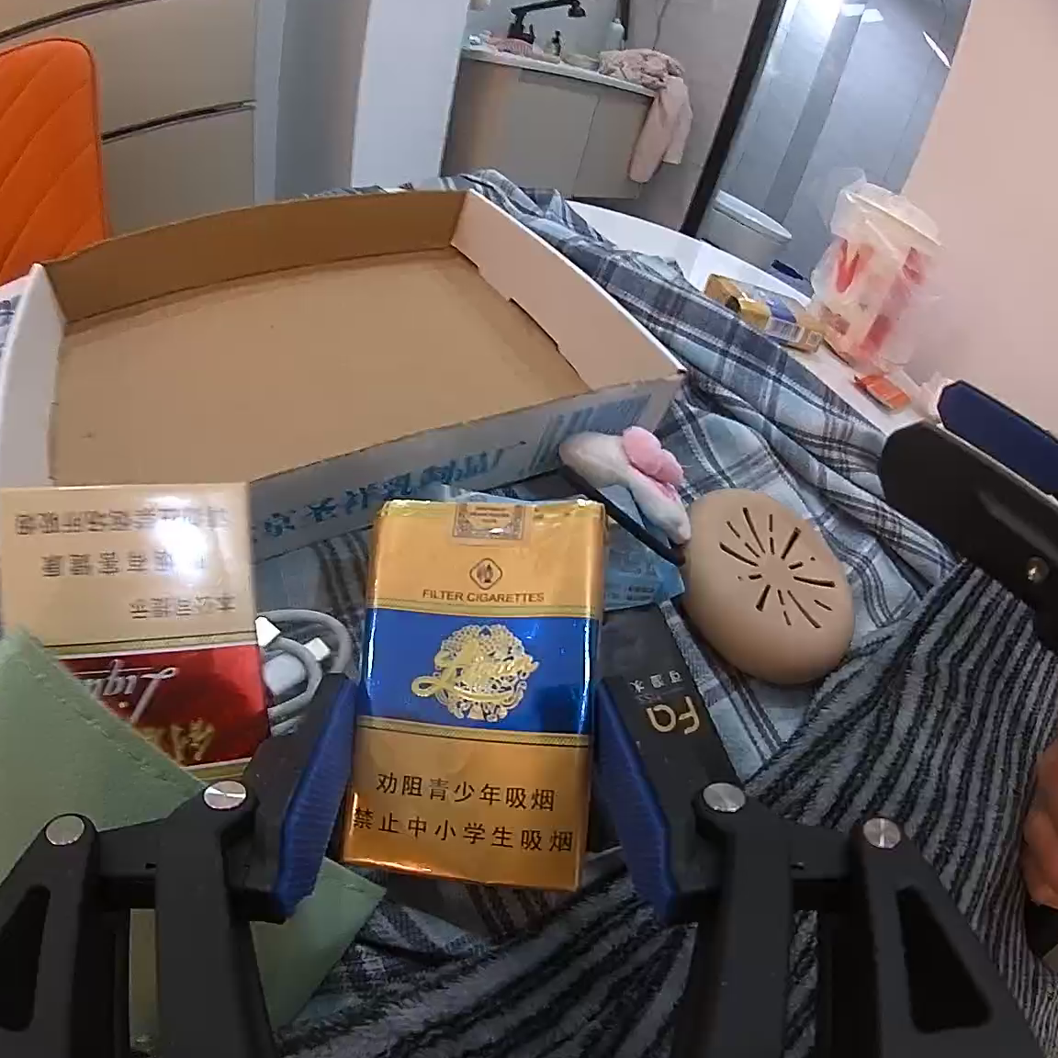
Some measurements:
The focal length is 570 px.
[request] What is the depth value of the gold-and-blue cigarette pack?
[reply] 10.8cm
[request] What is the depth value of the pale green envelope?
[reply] 7.3cm
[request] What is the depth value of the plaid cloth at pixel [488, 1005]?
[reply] 8.0cm
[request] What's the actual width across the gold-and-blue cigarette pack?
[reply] 4.8cm
